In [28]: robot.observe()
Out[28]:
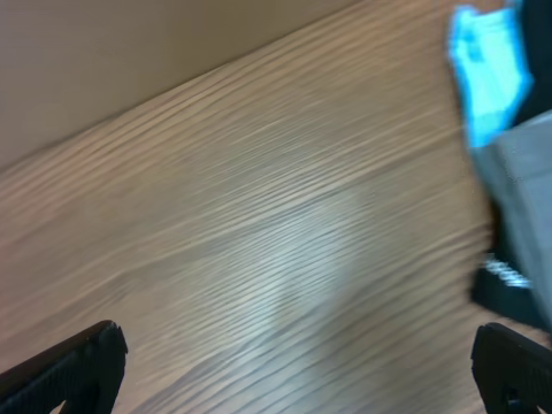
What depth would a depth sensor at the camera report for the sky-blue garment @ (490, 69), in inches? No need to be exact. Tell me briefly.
Close to 13 inches.
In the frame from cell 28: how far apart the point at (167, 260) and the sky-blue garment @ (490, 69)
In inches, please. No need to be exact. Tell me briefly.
Roughly 13 inches.
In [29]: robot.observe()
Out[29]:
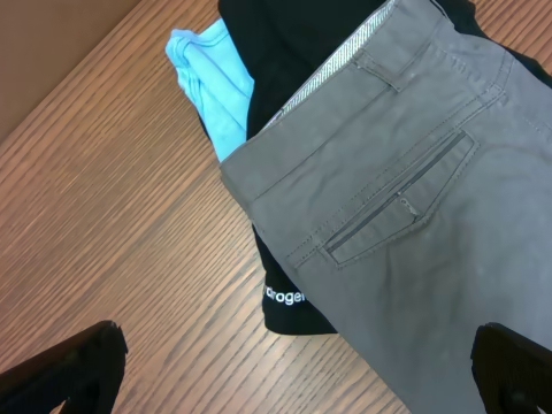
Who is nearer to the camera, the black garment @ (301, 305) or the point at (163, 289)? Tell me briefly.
Pretty sure it's the black garment @ (301, 305).
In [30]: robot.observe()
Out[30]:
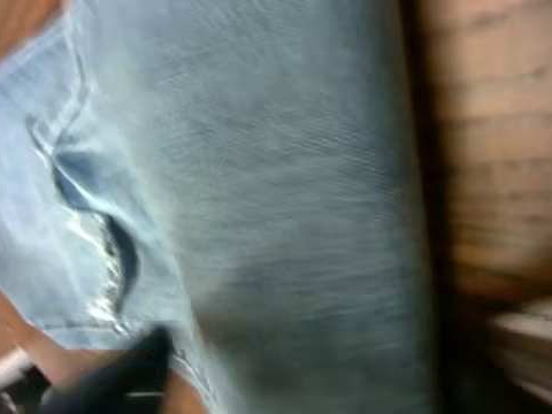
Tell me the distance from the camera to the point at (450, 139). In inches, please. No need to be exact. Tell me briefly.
The camera is 3 inches from the point at (450, 139).
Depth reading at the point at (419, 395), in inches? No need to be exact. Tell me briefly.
Roughly 4 inches from the viewpoint.
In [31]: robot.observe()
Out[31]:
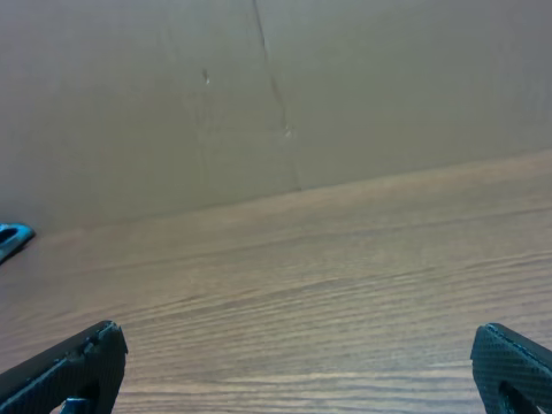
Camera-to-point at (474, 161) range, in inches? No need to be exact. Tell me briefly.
Roughly 22 inches from the viewpoint.
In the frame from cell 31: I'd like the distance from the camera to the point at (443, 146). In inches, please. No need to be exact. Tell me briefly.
About 22 inches from the camera.
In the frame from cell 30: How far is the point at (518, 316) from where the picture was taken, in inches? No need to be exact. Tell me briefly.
Looks like 3 inches.
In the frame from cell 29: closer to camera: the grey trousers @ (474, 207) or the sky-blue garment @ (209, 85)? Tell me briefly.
The grey trousers.
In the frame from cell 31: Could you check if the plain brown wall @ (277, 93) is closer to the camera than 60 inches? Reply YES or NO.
YES
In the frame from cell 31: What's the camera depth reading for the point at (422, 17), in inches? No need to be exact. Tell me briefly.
Close to 19 inches.
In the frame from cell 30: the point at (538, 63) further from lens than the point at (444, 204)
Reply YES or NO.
NO
